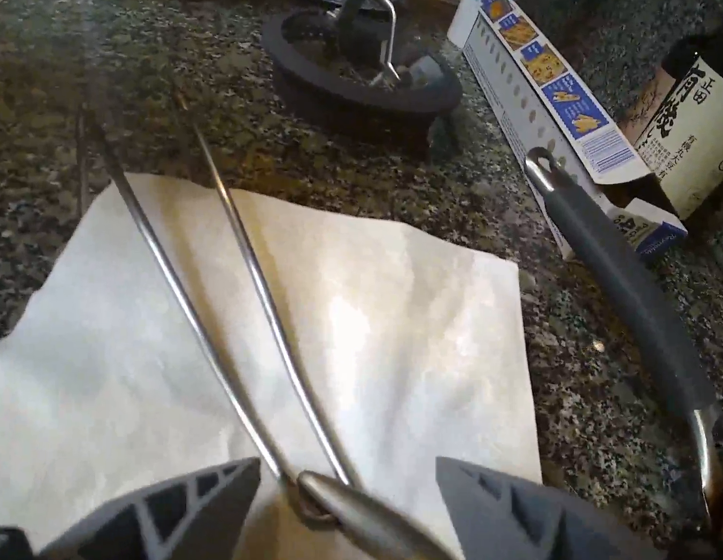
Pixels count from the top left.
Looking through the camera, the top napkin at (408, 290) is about 18.4 centimetres away.
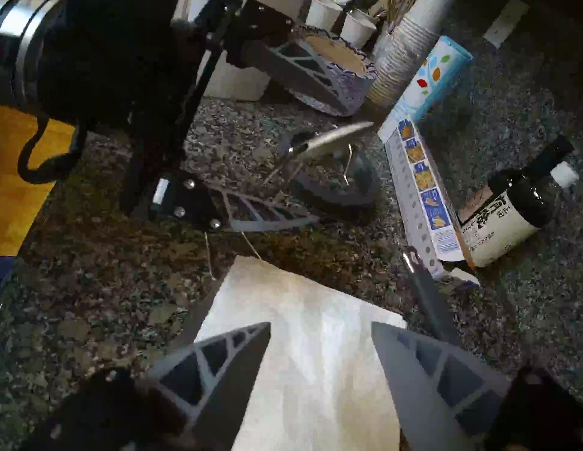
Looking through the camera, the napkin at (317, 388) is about 20.6 centimetres away.
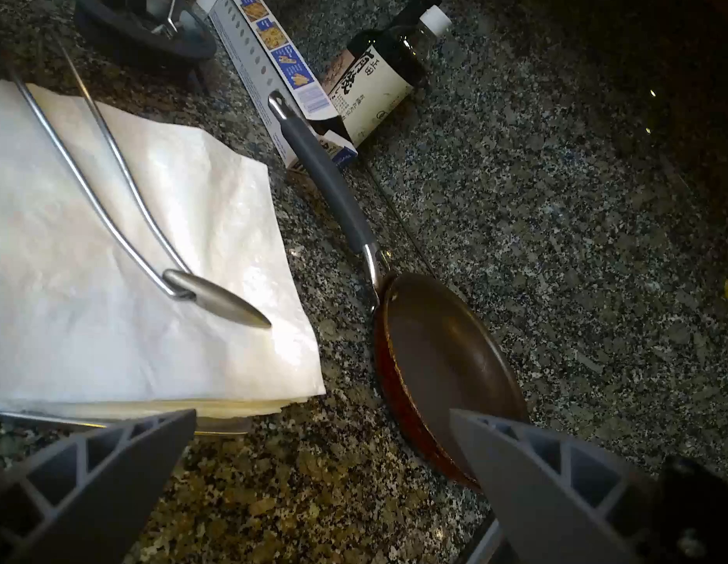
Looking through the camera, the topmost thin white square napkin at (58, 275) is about 12.5 centimetres away.
